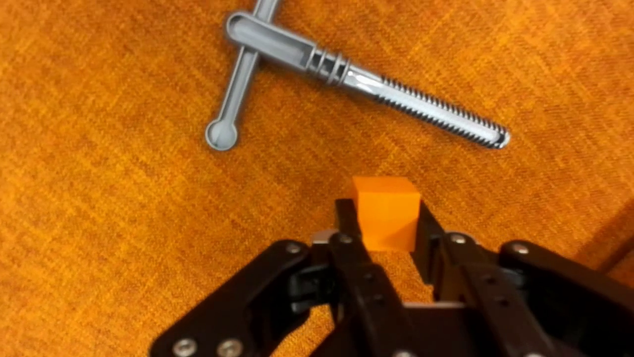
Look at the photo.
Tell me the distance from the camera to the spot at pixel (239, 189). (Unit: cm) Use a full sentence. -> In this image, the depth of the spot at pixel (239, 189) is roughly 19.0 centimetres.
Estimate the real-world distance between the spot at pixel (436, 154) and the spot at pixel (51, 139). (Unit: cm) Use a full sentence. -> Taking depth into account, the spot at pixel (436, 154) and the spot at pixel (51, 139) are 19.3 centimetres apart.
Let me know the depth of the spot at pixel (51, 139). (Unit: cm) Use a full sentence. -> The z-distance from the camera to the spot at pixel (51, 139) is 17.7 centimetres.
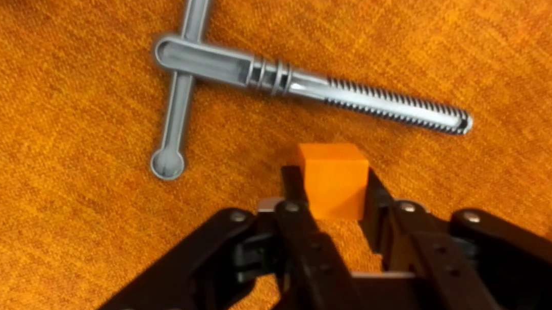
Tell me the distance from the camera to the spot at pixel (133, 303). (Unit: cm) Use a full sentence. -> In this image, the depth of the spot at pixel (133, 303) is roughly 8.4 centimetres.
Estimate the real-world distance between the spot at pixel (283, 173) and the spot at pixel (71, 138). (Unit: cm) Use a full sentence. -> Taking depth into account, the spot at pixel (283, 173) and the spot at pixel (71, 138) are 9.8 centimetres apart.
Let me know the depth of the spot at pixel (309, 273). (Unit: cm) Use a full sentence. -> The z-distance from the camera to the spot at pixel (309, 273) is 8.9 centimetres.
